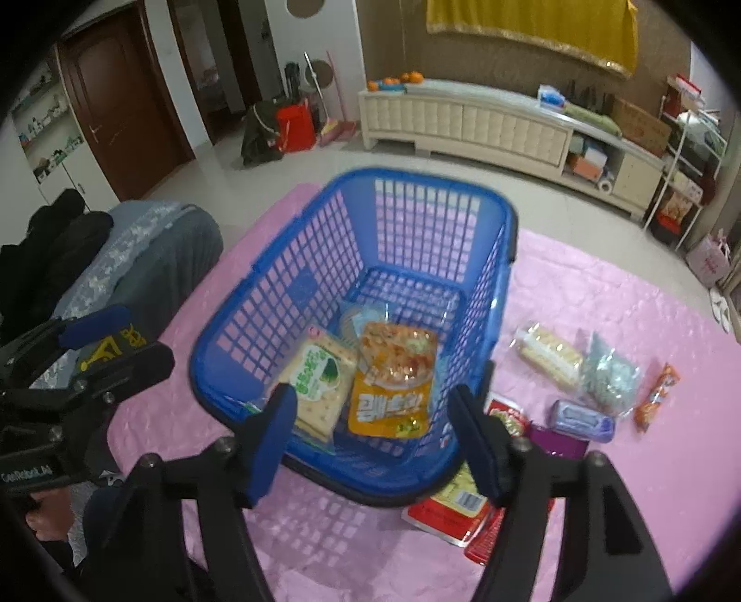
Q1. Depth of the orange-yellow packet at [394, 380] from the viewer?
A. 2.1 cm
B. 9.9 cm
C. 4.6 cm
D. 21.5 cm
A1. D

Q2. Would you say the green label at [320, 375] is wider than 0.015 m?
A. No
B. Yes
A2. B

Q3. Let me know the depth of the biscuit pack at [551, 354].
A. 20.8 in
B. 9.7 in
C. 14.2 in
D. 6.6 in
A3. B

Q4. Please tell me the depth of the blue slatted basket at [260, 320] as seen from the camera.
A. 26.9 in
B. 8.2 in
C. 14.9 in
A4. B

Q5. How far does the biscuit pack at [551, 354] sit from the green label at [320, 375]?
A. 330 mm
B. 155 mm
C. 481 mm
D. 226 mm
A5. D

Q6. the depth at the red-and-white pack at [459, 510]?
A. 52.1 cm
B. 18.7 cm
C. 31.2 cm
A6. B

